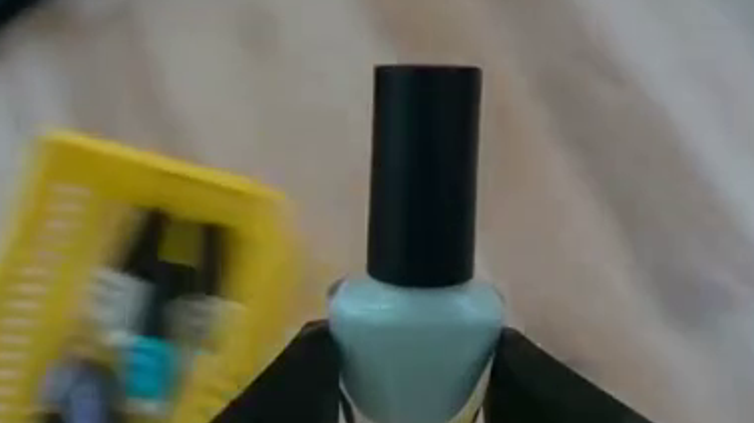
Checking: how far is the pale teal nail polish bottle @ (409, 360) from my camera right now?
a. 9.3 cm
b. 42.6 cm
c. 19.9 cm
a. 9.3 cm
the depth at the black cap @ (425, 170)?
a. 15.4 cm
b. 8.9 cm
b. 8.9 cm
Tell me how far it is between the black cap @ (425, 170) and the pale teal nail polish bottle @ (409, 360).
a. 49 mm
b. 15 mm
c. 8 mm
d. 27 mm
d. 27 mm
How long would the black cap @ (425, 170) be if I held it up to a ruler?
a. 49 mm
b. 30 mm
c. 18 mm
b. 30 mm
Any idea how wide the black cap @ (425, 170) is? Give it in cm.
1.5 cm.
